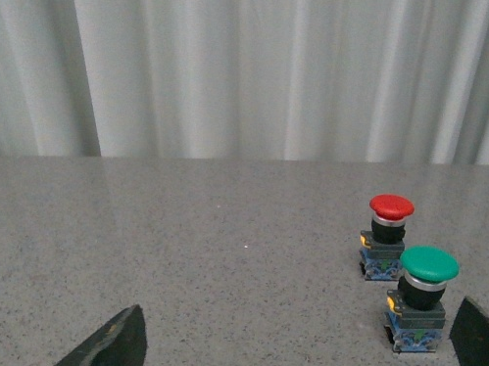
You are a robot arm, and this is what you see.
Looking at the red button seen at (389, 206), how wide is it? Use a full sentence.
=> The real-world width of the red button seen at (389, 206) is close to 1.4 inches.
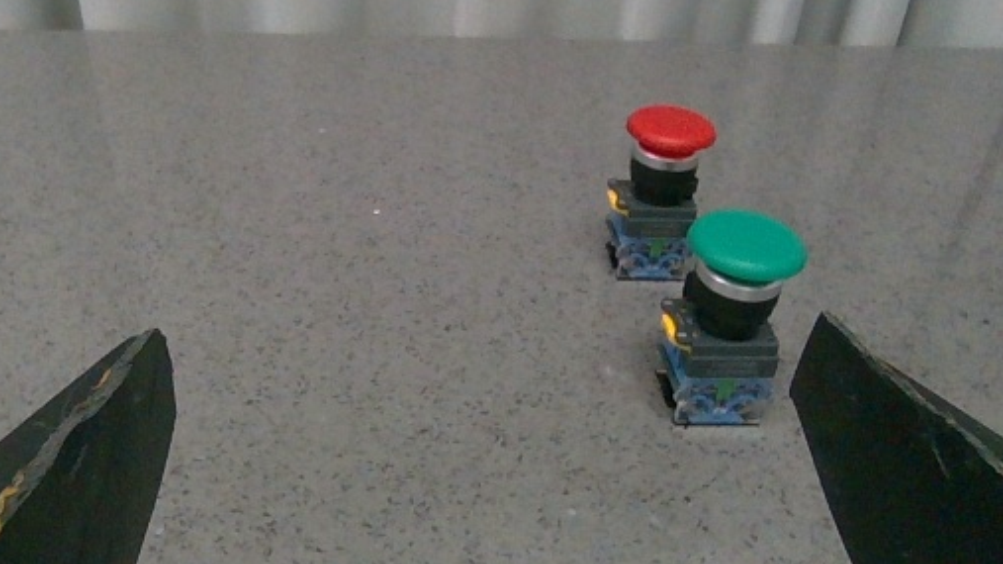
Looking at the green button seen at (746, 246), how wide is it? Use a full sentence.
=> The real-world width of the green button seen at (746, 246) is close to 1.4 inches.
